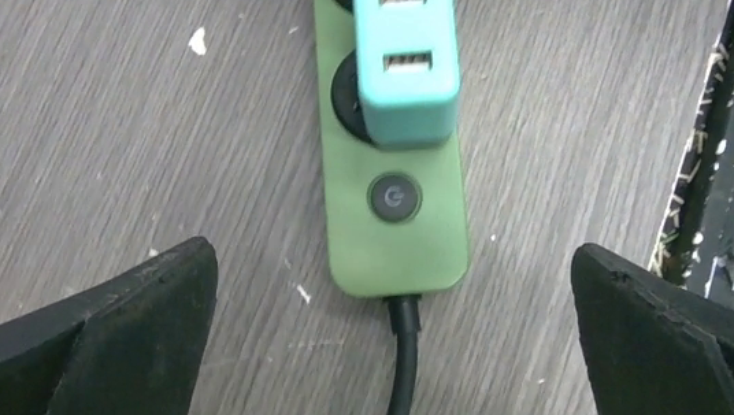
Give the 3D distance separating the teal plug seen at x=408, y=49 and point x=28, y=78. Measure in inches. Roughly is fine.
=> 7 inches.
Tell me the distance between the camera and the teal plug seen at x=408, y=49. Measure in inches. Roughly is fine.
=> 6 inches.
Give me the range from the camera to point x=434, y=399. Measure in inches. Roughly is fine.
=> 8 inches.
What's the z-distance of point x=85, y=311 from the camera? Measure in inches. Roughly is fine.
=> 4 inches.
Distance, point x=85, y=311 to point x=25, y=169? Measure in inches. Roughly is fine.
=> 6 inches.
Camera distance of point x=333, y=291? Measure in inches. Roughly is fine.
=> 8 inches.
